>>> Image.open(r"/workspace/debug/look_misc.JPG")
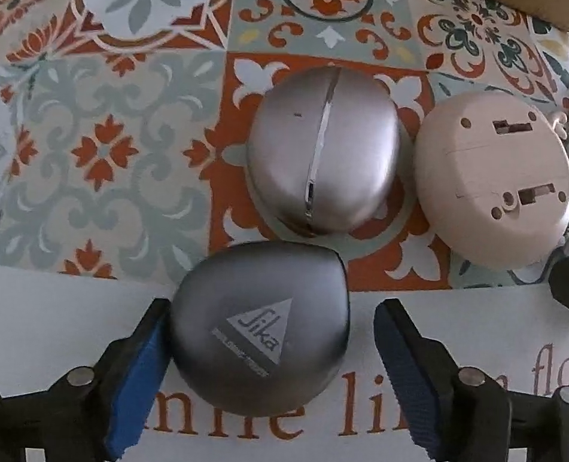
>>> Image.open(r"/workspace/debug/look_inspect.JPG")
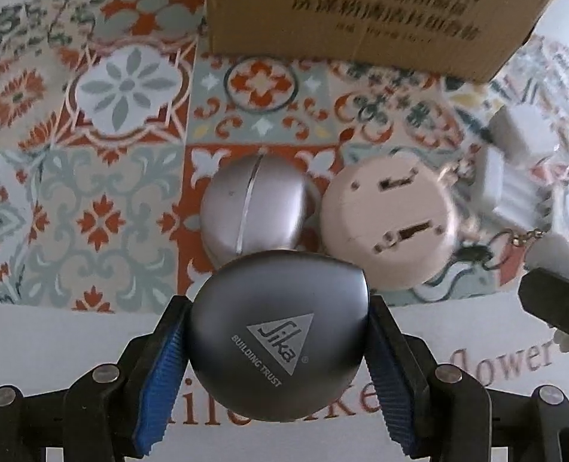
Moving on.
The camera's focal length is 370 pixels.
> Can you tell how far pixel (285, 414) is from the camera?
10.2 cm
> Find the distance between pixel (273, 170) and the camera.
18.0 cm
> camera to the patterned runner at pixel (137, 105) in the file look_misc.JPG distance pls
13.7 cm
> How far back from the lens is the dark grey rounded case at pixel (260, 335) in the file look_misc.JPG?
9.8 cm
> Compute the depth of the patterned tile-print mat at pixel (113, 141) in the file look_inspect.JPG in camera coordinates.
20.4 cm
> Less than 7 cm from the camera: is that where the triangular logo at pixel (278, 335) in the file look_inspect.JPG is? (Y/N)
N
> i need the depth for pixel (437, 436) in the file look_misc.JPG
6.4 cm
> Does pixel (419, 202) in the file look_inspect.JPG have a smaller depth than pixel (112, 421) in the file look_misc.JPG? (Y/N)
N
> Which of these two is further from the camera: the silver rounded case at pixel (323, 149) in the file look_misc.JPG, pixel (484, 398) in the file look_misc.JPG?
The silver rounded case at pixel (323, 149) in the file look_misc.JPG
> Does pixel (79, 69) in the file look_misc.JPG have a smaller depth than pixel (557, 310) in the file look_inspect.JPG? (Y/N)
N
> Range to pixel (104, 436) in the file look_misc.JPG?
6.2 cm
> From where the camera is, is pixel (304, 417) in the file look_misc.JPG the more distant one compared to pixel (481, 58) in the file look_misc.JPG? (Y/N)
N
